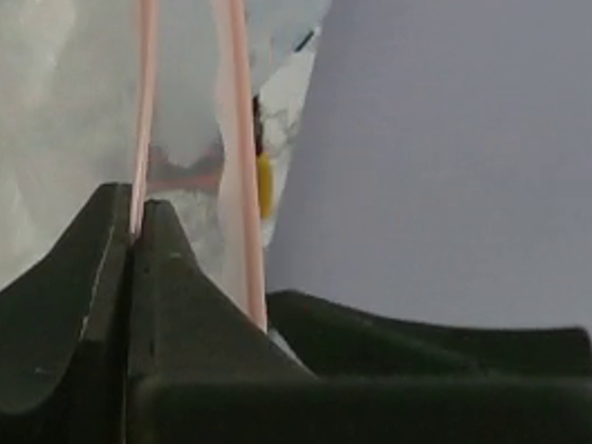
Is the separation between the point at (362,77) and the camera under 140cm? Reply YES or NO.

YES.

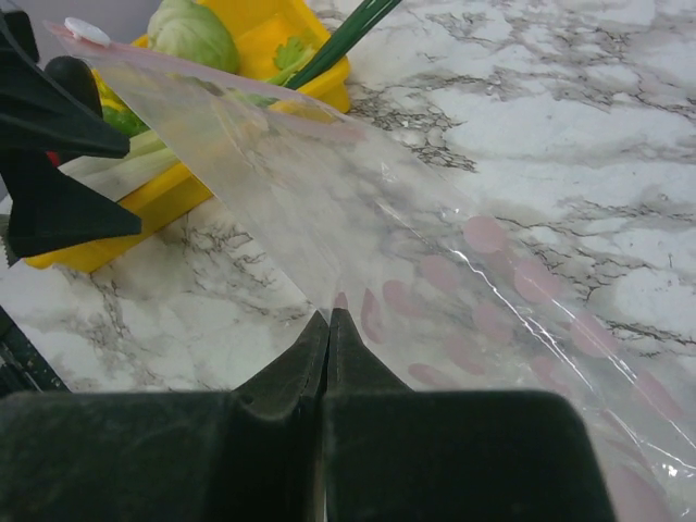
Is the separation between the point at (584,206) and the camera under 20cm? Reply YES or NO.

NO.

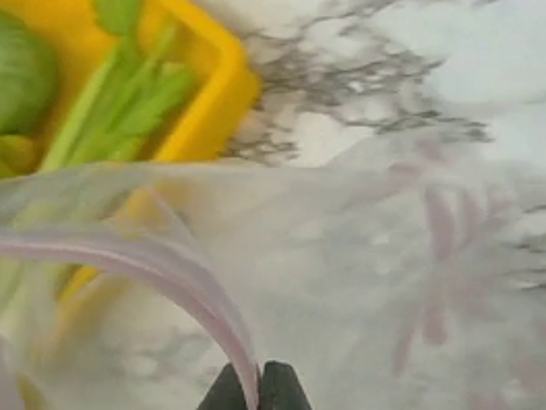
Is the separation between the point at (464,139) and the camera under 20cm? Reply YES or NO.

NO.

